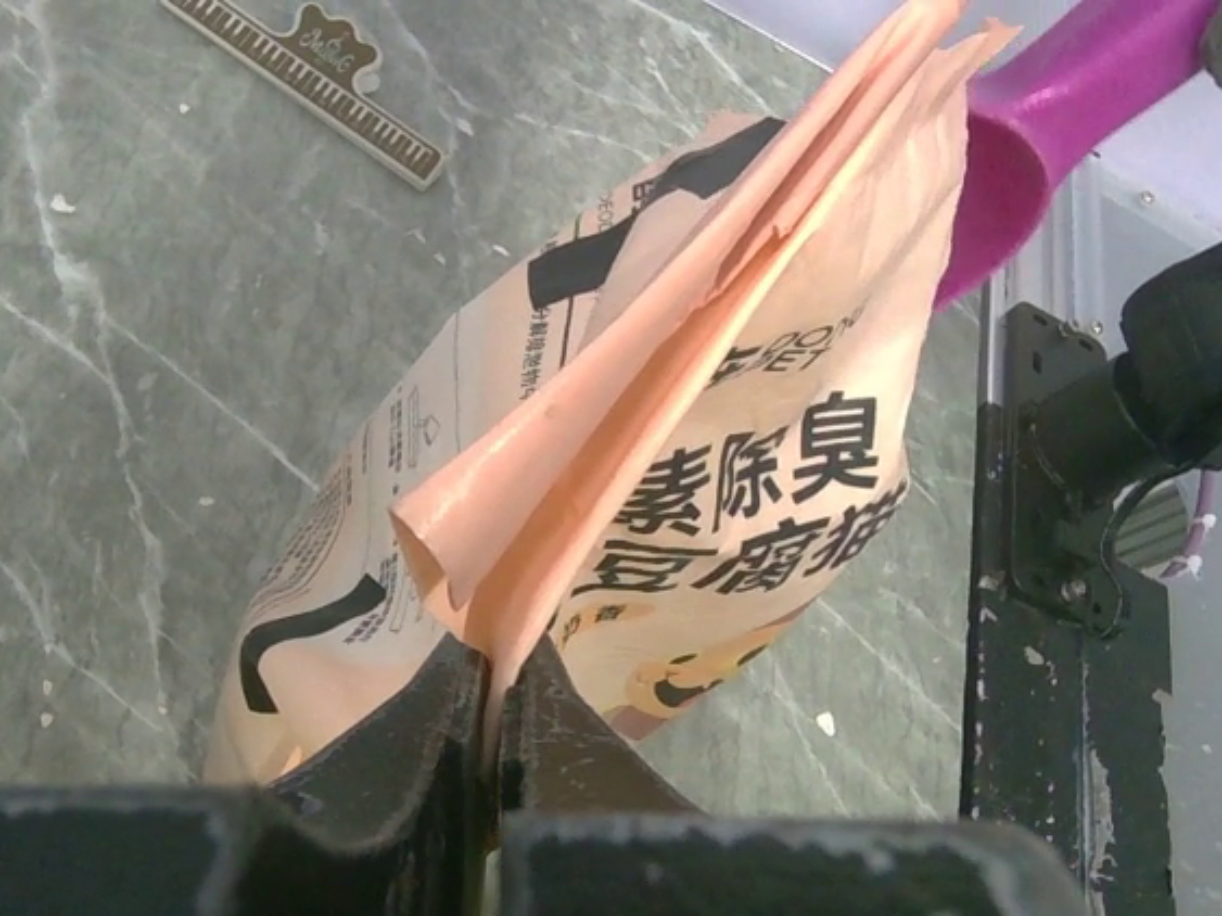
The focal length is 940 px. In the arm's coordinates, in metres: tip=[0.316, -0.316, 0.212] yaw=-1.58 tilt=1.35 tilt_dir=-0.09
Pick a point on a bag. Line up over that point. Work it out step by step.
Bag: pixel (613, 482)
Going straight down, the gripper lands at: (506, 636)
Offset right in the picture ~ 0.002 m
Offset up in the picture ~ 0.007 m
Picture right, in the arm's axes = (cos(yaw), sin(yaw)) = (cos(-1.58), sin(-1.58)) = (-0.009, -1.000)
Picture up, in the arm's axes = (-sin(yaw), cos(yaw)) = (1.000, -0.009)
Move = offset right * picture right + offset up * picture up = 0.002 * (-0.009, -1.000) + 0.007 * (1.000, -0.009) = (0.007, -0.002) m
Target = tip + move = (0.316, -0.316) + (0.007, -0.002) = (0.323, -0.318) m
Length of the move = sqrt(0.007**2 + (-0.002)**2) = 0.007 m
Lined up already (within 0.02 m)? 0.007 < 0.02, so yes
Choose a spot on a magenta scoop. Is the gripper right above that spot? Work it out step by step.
Magenta scoop: pixel (1112, 59)
Going straight down, the gripper lands at: (506, 636)
Offset right in the picture ~ 0.113 m
Offset up in the picture ~ 0.122 m
Picture right, in the arm's axes = (cos(yaw), sin(yaw)) = (cos(-1.58), sin(-1.58)) = (-0.009, -1.000)
Picture up, in the arm's axes = (-sin(yaw), cos(yaw)) = (1.000, -0.009)
Move = offset right * picture right + offset up * picture up = 0.113 * (-0.009, -1.000) + 0.122 * (1.000, -0.009) = (0.121, -0.114) m
Target = tip + move = (0.316, -0.316) + (0.121, -0.114) = (0.437, -0.430) m
Length of the move = sqrt(0.121**2 + (-0.114)**2) = 0.166 m
Lined up (within 0.02 m)? 0.166 >= 0.02, so no
